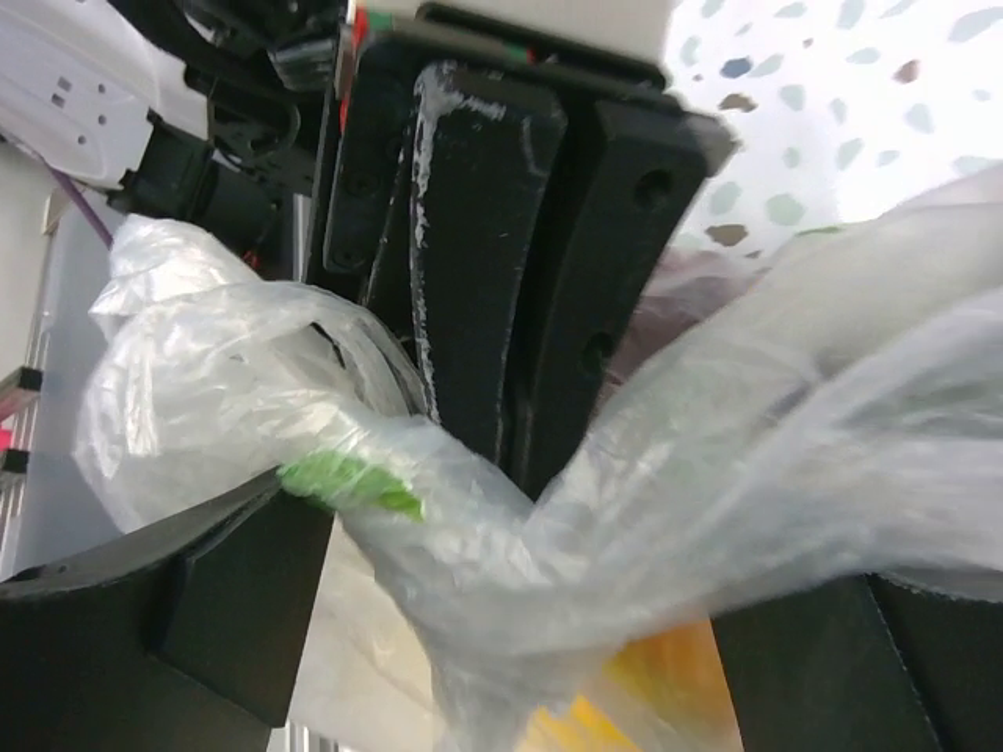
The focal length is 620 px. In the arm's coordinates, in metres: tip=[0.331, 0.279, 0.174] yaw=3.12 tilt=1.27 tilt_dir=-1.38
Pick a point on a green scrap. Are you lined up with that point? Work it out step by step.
Green scrap: at (353, 478)
Spot straight below the gripper: (707, 521)
Error right in the image ≈ -0.003 m
Error up in the image ≈ -0.011 m (measured parallel to the ground, though from here the point appears above the landing spot)
Image right, in the arm's axes = (cos(yaw), sin(yaw)) = (cos(3.12), sin(3.12)) = (-1.000, 0.022)
Image up, in the arm's axes = (-sin(yaw), cos(yaw)) = (-0.022, -1.000)
Move = error right · image right + error up · image up = -0.003 · (-1.000, 0.022) + (-0.011) · (-0.022, -1.000) = (0.003, 0.011) m
Goal = tip + move = (0.331, 0.279) + (0.003, 0.011) = (0.334, 0.290) m
Distance to move = √(0.003² + 0.011²) = 0.011 m
Lined up (within 0.02 m)? 0.011 < 0.02, so yes
